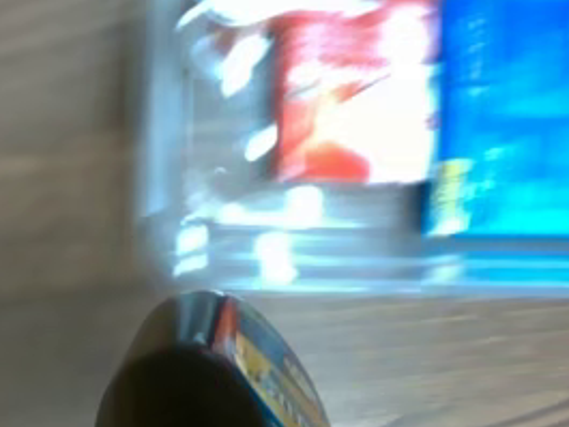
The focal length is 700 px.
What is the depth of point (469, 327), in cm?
36.8
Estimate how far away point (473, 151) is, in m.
0.315
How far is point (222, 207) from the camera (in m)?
0.349
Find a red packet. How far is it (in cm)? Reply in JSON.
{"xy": [359, 39], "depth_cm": 30.8}
